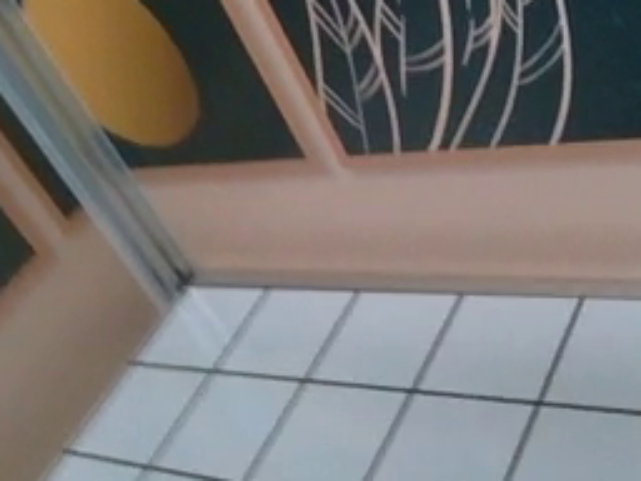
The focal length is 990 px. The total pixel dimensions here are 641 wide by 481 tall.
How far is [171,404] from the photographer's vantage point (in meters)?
0.83

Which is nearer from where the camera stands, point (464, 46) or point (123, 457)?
point (464, 46)

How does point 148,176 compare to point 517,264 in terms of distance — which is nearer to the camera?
point 517,264

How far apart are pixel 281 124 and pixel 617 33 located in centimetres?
29.4

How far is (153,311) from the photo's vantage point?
1007 mm

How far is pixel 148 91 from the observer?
849 millimetres

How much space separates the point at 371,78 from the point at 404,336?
0.20 m

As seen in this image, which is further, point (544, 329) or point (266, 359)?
point (266, 359)

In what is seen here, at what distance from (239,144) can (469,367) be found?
279 millimetres

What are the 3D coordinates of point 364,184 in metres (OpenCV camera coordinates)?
(0.036, -0.045, 0.798)

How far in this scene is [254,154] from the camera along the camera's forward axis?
2.747 ft

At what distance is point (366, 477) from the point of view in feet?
2.21

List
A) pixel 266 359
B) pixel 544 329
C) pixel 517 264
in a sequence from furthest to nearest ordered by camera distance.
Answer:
pixel 266 359, pixel 517 264, pixel 544 329

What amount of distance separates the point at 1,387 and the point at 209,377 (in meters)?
0.19

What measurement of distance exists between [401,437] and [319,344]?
5.59 inches

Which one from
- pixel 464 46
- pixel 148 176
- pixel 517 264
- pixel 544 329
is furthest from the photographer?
pixel 148 176

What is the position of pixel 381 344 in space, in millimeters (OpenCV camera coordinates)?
(48, 81, 771)

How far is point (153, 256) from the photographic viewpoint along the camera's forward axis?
3.250ft

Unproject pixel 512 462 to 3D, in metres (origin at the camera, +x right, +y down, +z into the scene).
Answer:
(0.123, 0.142, 0.627)

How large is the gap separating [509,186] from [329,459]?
0.776ft

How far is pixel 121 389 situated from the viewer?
34.54 inches

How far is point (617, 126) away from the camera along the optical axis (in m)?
0.64

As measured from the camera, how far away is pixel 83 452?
834 millimetres
